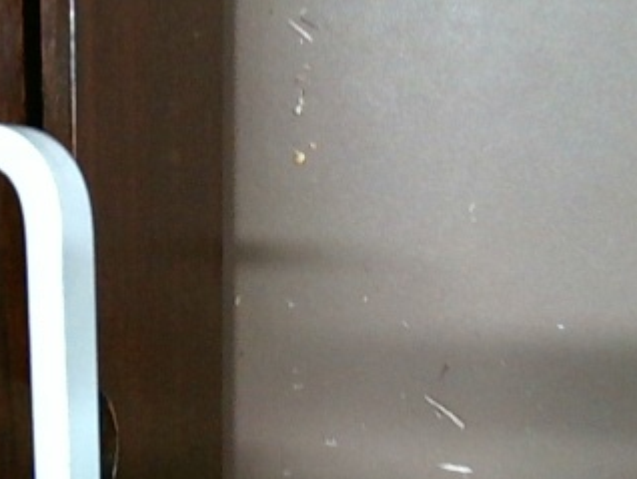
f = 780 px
Roughly how far is the spot at (251, 461) from the spot at (625, 27) in the actual scene? Use a full sentence. Answer: The distance separating the spot at (251, 461) and the spot at (625, 27) is roughly 20.0 cm.
How far does the camera sit from the spot at (245, 91)? Use a full sentence. Answer: The spot at (245, 91) has a depth from the camera of 28.5 cm.
What's the extra depth of the spot at (251, 461) beyond the spot at (69, 57)? Use a full sentence. Answer: The extra depth of the spot at (251, 461) over the spot at (69, 57) is 12.2 cm.
what depth is the spot at (157, 387) at
Use a full sentence. Answer: From where the picture was taken, the spot at (157, 387) is about 22.8 cm away.
Where along the depth axis is the spot at (497, 165), counting from the camera? Use a full sentence. Answer: The photo places the spot at (497, 165) at a depth of 26.7 cm.
Compute the depth of the spot at (625, 27) in camera coordinates. Use a full sentence. Answer: By my estimate, the spot at (625, 27) is 25.4 cm from the camera.
